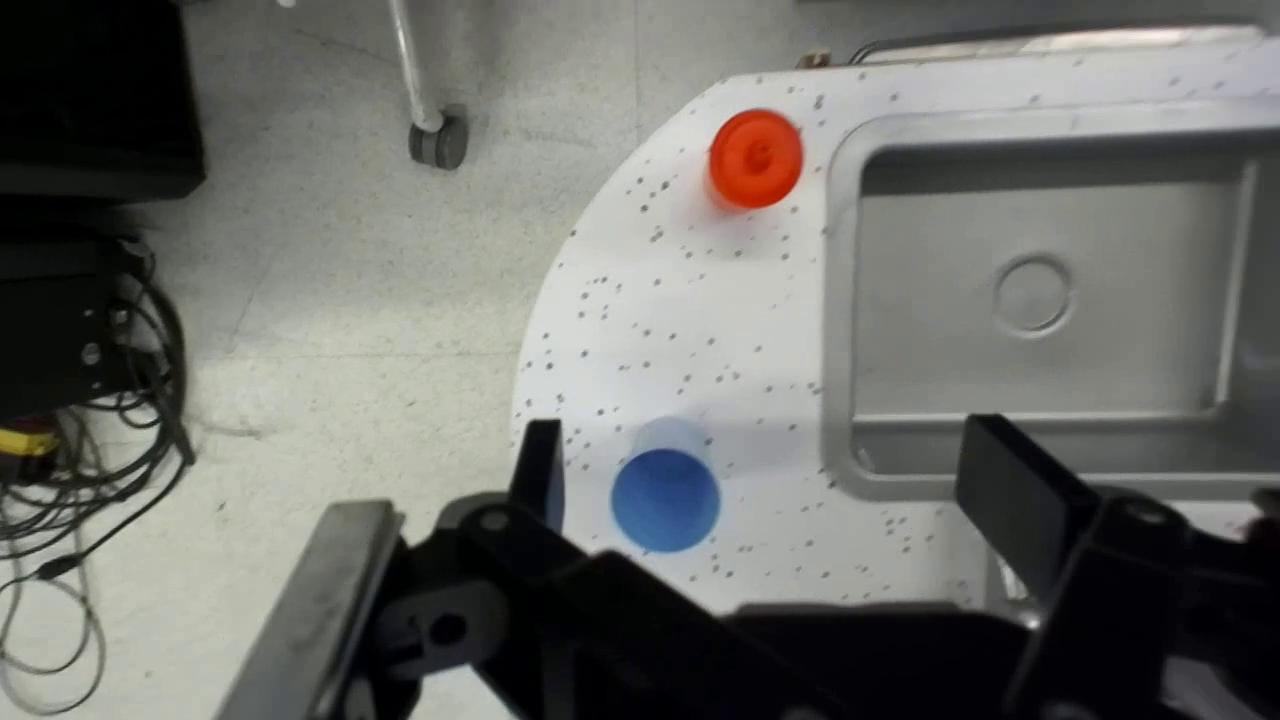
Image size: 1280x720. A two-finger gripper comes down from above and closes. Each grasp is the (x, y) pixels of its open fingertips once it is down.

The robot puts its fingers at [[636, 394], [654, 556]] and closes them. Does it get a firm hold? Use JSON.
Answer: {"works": true}

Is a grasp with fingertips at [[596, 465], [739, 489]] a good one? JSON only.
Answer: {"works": true}

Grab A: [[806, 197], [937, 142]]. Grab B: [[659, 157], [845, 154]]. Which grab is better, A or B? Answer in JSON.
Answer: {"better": "B", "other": "finger_hits_object"}

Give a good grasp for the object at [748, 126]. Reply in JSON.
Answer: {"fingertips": [[699, 116], [804, 211]]}

